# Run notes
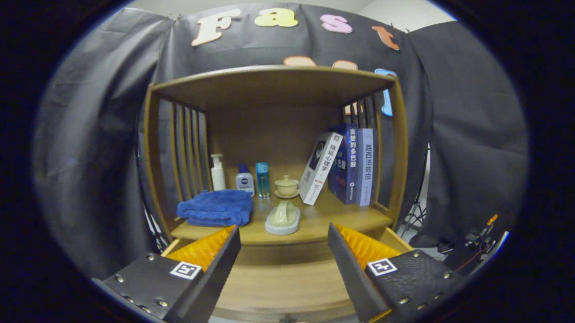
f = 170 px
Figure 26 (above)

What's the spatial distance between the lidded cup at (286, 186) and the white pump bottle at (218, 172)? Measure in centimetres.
24.7 centimetres
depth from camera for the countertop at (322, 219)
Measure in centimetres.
40.0 centimetres
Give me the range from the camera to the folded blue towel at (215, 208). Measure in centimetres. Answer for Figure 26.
35.8 centimetres
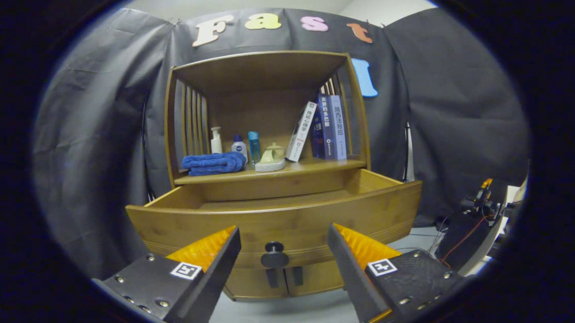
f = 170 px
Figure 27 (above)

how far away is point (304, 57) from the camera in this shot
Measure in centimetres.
42.2 centimetres
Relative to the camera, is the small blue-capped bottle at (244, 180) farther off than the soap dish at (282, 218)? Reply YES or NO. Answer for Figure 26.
YES
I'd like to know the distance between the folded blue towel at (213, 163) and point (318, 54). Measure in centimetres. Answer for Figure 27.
47.6 centimetres
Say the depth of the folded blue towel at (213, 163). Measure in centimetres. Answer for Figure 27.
44.7 centimetres
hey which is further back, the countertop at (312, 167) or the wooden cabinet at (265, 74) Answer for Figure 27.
The wooden cabinet
